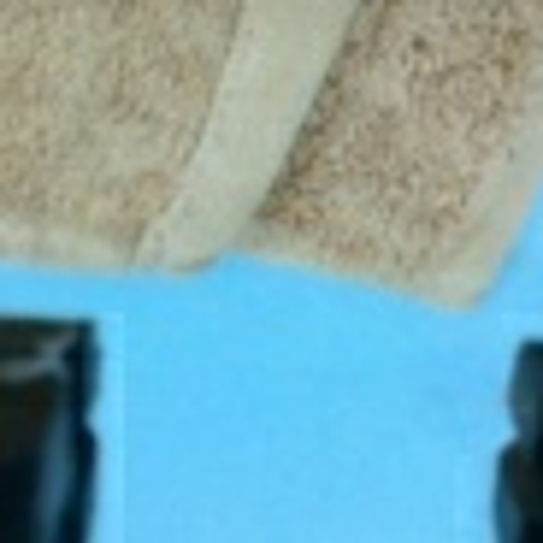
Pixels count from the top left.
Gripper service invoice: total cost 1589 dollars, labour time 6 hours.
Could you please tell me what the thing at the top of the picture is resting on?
A bright blue surface
If I'm looking through this camera, how far away is the towel seen at (109, 67)? In cm, please.
roughly 13.4 centimetres
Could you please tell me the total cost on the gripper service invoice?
1589 dollars
Work out how far the towel seen at (109, 67) is from the spot at (433, 262). In cm, please.
roughly 6.9 centimetres
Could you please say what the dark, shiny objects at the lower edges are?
They appear to be the fingers of the gripper.
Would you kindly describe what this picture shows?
A blurry close-up shows a beige, fuzzy towel-like cloth on a bright blue surface, with dark gripper parts at the lower left and right edges.
